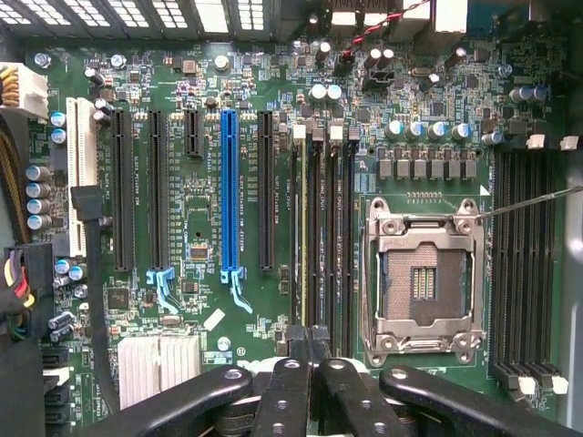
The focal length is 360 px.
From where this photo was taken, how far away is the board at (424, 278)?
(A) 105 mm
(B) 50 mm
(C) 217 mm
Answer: (C)
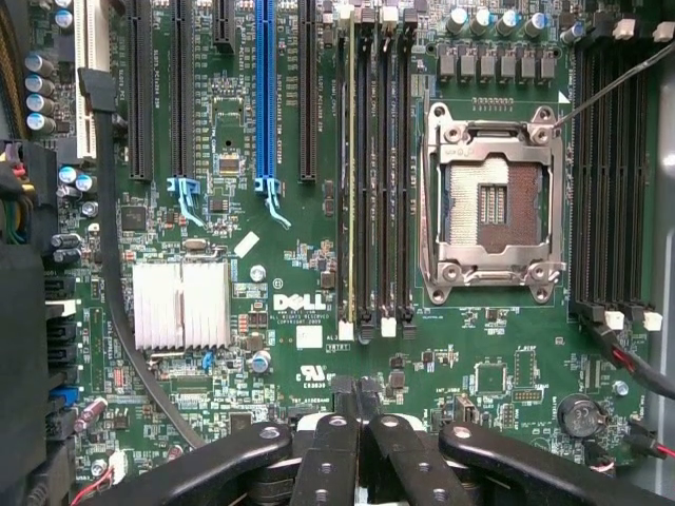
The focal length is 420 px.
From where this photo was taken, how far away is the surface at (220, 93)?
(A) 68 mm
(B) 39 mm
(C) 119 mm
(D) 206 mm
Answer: (D)
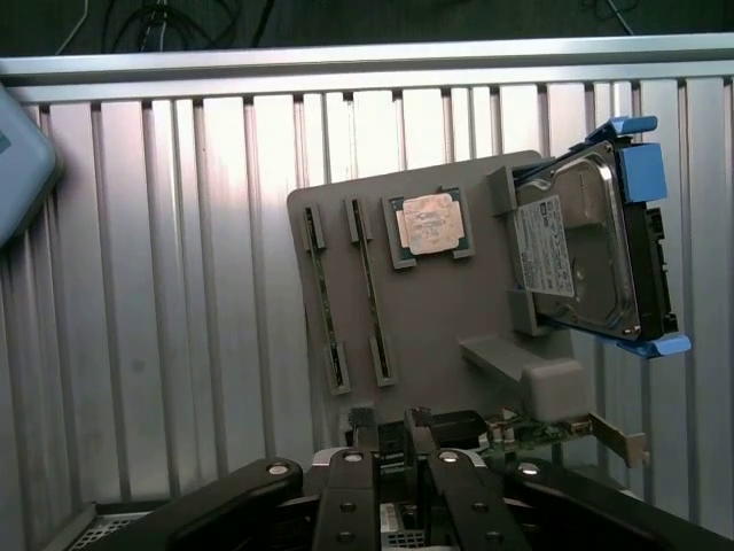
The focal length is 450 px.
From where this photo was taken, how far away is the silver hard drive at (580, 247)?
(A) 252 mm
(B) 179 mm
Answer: (A)
